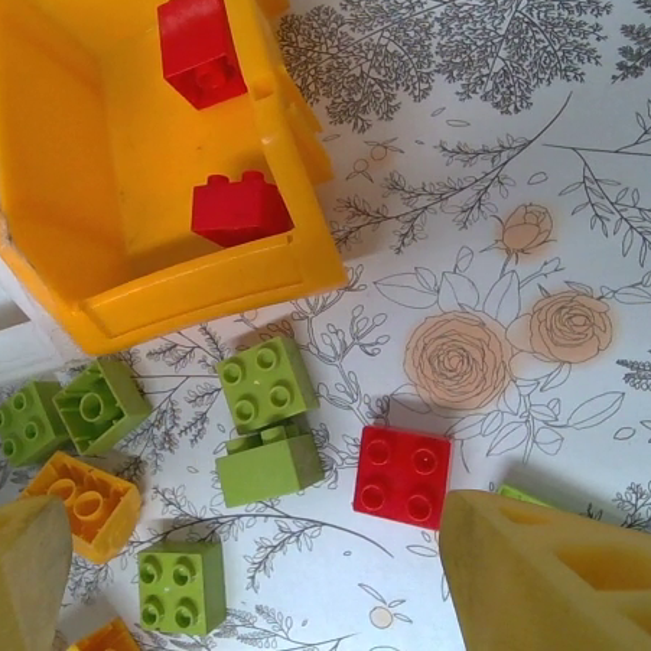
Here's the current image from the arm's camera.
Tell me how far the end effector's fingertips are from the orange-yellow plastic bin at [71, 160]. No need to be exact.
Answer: It's 21 cm.
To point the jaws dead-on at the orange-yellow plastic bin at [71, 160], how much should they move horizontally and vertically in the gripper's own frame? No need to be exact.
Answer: Move the gripper 8 cm left and 2 cm up.
